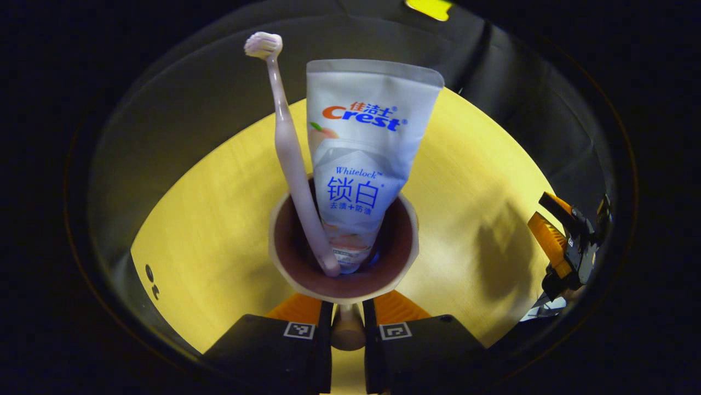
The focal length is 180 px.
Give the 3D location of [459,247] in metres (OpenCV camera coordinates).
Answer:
(0.167, 0.080, 0.219)

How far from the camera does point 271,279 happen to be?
0.615ft

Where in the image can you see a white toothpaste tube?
(361, 153)

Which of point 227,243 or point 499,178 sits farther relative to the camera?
point 499,178

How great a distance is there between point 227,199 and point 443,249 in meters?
0.341

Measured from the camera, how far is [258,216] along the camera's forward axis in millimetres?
225

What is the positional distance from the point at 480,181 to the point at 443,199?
11.6cm

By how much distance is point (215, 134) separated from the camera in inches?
8.03

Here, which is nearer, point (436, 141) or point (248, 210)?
point (248, 210)

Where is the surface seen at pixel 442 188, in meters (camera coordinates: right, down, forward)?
(0.156, -0.024, 0.262)

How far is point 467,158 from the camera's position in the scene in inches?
11.26

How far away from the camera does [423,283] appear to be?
0.640ft

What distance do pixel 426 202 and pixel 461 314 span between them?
212mm

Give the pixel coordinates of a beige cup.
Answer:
(342, 280)

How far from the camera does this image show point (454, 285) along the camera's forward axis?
0.193 metres

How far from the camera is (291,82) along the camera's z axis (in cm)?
21.2

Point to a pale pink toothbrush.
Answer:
(290, 153)

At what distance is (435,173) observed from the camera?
269 mm

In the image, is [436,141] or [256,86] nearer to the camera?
[256,86]

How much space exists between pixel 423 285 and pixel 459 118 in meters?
0.407
